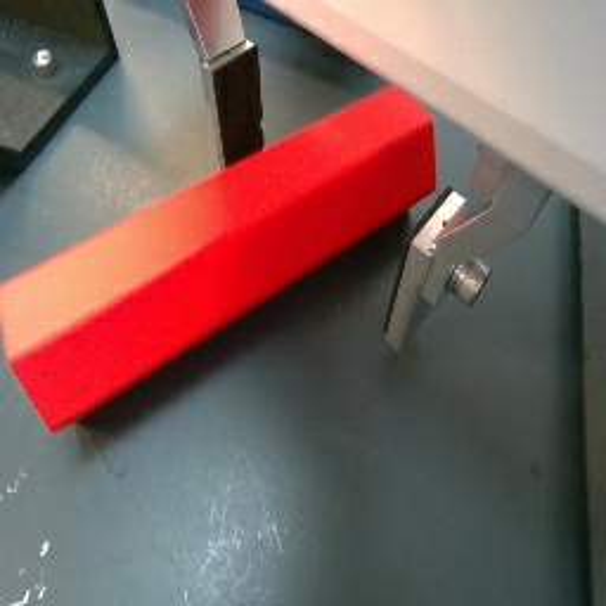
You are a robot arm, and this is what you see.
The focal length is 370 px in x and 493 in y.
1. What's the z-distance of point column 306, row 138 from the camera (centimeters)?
13 centimeters
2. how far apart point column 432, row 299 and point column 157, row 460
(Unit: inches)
4 inches
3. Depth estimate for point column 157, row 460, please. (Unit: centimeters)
12 centimeters
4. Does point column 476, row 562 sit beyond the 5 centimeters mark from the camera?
yes
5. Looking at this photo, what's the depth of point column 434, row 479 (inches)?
5 inches
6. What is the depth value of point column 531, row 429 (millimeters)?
126 millimeters
